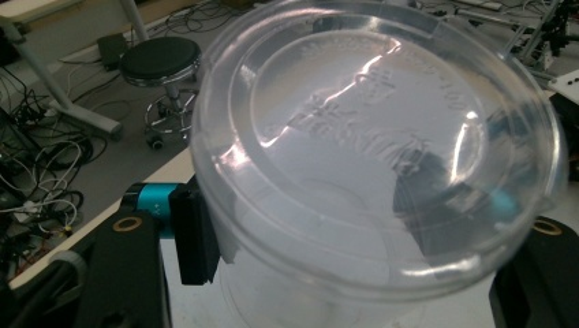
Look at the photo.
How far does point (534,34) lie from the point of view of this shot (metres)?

1.57 meters

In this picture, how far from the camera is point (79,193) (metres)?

1.24 meters

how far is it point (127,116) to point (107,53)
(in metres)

0.69 meters

